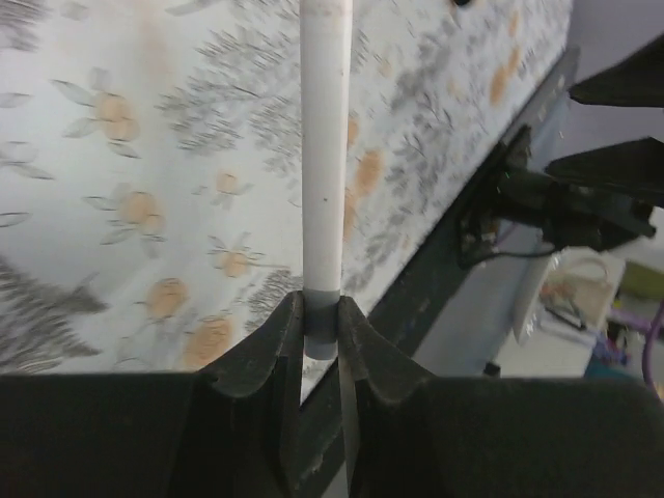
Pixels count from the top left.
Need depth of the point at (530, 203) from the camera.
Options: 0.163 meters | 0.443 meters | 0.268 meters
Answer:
0.443 meters
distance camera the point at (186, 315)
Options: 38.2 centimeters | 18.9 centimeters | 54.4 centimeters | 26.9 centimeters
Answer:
18.9 centimeters
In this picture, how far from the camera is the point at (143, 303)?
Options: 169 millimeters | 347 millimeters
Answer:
169 millimeters
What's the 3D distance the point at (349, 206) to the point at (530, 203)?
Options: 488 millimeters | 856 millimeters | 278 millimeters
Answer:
278 millimeters
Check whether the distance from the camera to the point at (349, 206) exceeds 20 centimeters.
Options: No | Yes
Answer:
Yes
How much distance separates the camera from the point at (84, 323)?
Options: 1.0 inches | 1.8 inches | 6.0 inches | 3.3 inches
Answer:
6.0 inches
